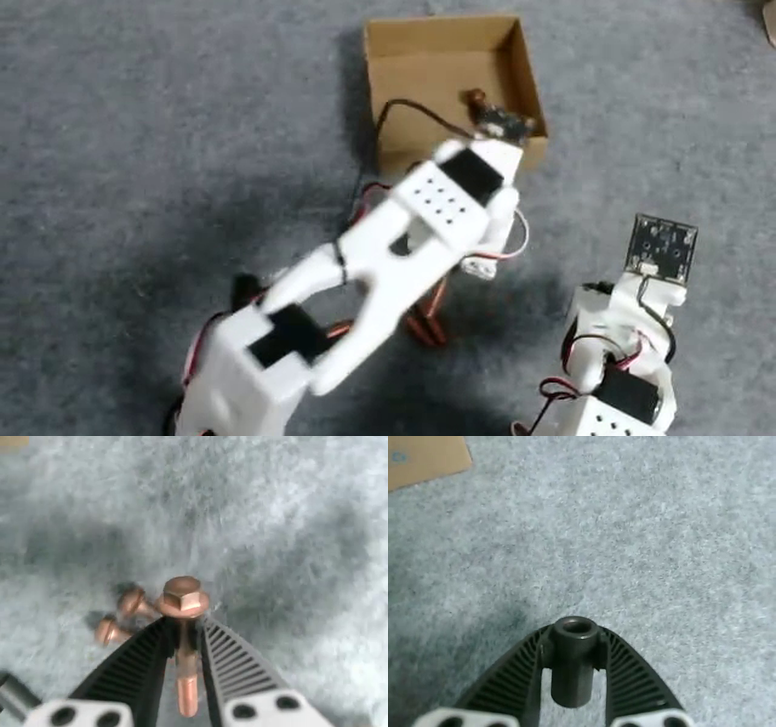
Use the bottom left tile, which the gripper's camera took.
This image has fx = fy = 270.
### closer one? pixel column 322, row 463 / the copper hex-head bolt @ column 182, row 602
copper hex-head bolt @ column 182, row 602

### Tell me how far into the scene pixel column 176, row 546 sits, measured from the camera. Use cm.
16.0

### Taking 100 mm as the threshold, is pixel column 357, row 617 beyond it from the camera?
Yes

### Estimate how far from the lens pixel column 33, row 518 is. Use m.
0.156

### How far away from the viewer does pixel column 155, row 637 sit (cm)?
11.5

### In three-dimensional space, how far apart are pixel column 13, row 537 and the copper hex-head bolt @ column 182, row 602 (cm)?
11.6

